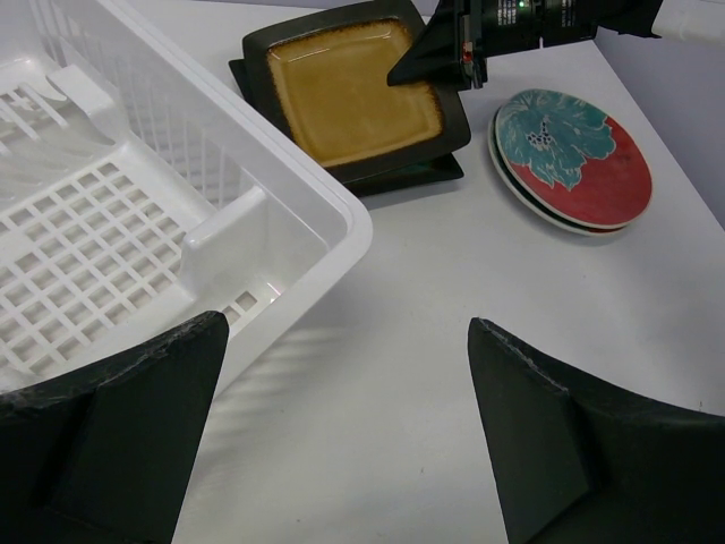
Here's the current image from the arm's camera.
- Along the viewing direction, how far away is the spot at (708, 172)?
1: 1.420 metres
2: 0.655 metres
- 2
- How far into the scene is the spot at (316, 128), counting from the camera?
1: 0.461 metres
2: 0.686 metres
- 1
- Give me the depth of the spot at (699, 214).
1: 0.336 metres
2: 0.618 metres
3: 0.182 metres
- 2
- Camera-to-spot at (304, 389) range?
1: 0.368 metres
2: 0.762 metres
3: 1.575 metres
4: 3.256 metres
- 1
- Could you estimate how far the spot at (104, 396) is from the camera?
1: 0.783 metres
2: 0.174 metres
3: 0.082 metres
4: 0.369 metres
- 3
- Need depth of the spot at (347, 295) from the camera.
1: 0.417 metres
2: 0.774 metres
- 1
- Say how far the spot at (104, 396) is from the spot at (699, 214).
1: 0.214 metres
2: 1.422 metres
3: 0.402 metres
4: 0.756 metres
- 4
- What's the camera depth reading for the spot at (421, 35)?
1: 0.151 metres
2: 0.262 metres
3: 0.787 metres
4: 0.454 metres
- 4
